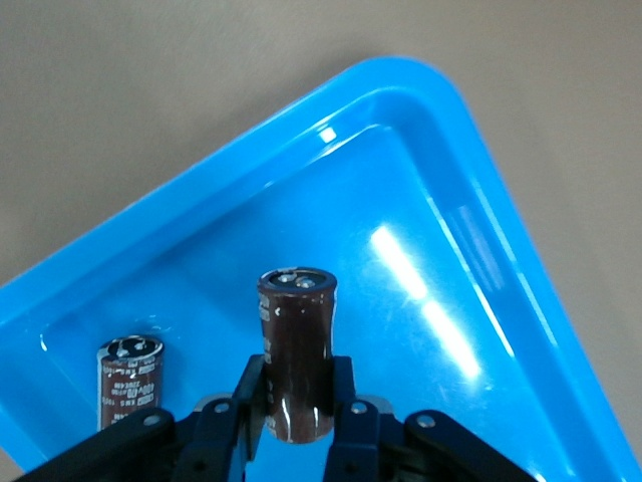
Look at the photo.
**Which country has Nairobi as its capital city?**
Nairobi is the capital of Kenya.

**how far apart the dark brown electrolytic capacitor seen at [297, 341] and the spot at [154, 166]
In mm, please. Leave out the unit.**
117

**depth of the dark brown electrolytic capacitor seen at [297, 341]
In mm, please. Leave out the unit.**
137

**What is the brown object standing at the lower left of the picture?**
It is a cylindrical capacitor with pale printing on its side.

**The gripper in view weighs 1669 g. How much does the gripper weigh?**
1669 g

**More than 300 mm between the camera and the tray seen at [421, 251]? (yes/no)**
No.

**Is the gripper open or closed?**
Closed around an object

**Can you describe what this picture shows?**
A black gripper holds a dark brown capacitor above a shiny blue tray, with another capacitor standing to the left.

